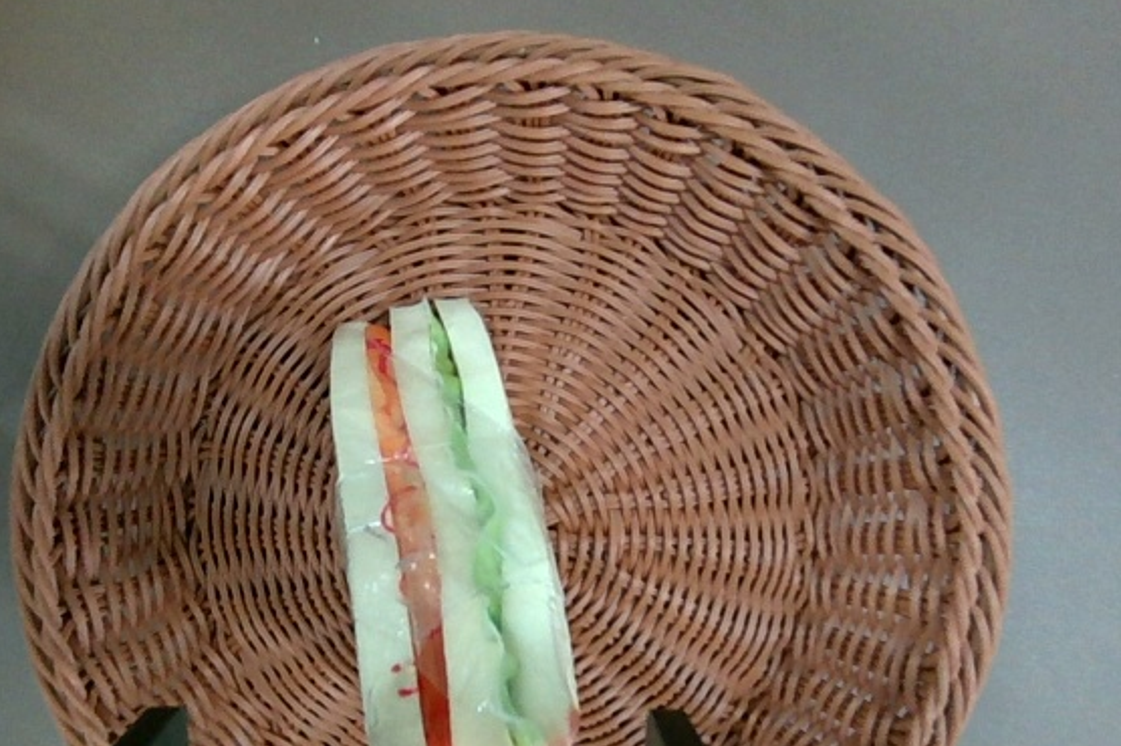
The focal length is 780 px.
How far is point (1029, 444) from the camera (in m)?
0.271
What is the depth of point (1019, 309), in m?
0.266
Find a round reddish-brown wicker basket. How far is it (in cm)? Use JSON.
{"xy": [779, 382], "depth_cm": 26.1}
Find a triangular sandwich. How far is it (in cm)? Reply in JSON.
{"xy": [446, 583], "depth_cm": 18.0}
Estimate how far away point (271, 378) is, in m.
0.270
